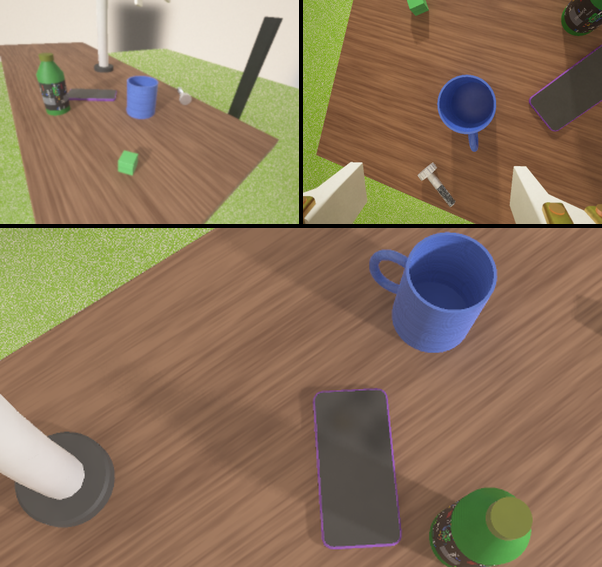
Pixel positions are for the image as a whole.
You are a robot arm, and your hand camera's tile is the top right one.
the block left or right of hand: left
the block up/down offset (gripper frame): 15.5cm up
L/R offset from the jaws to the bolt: 3.4cm left
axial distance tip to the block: 29.2cm
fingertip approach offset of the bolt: 22.9cm
